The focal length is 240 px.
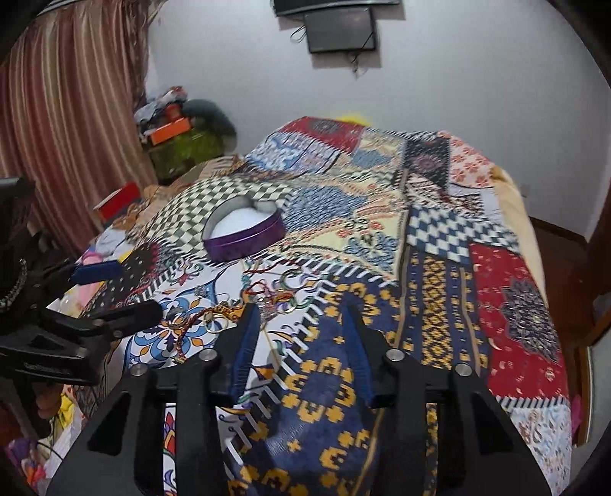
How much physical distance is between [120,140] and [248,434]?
6.719 feet

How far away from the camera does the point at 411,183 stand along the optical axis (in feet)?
1.354

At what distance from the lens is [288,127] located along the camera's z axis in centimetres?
67.4

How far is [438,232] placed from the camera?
25.4cm

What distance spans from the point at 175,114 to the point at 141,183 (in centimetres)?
64.9

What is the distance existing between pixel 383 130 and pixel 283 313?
715mm

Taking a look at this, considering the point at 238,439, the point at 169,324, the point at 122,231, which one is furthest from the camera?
the point at 122,231

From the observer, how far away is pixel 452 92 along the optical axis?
86.7cm

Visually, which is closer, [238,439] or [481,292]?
[238,439]

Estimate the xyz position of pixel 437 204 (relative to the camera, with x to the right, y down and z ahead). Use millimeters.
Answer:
(238, -82, 345)

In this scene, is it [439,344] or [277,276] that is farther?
[277,276]

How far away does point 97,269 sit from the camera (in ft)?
0.534

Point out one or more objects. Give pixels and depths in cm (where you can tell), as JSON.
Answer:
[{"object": "bedspread", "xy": [439, 267], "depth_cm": 22.0}, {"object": "red box", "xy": [118, 198], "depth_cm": 97.7}, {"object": "striped curtain", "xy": [69, 115]}]

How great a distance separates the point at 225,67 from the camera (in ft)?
4.129

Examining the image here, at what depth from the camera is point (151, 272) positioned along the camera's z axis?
255 millimetres

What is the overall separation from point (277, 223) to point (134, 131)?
189.6 centimetres

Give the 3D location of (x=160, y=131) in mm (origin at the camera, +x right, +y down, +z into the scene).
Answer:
(-911, -808, 1226)

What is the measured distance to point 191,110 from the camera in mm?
1296
